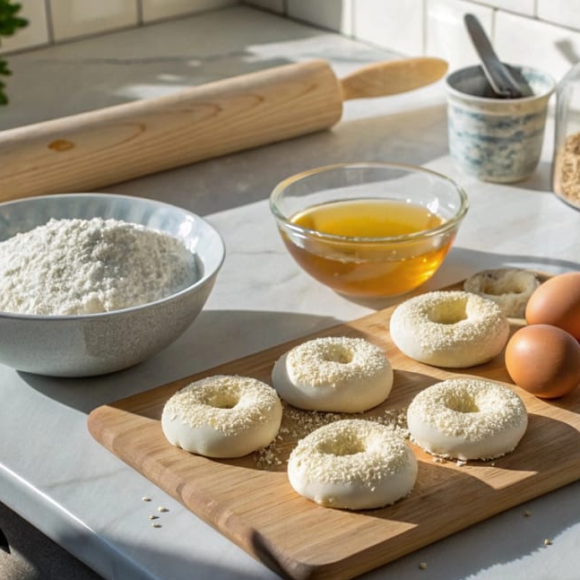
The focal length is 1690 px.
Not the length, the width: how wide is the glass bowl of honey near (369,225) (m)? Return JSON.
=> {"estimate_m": 0.131}
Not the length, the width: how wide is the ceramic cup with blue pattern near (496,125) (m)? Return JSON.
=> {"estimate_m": 0.098}
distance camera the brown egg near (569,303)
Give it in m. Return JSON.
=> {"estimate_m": 1.118}
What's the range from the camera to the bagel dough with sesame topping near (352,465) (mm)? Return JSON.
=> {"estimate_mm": 970}
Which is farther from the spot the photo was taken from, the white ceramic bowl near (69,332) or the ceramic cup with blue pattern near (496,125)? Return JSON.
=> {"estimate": "ceramic cup with blue pattern"}
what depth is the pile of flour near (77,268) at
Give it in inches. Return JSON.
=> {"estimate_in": 42.9}
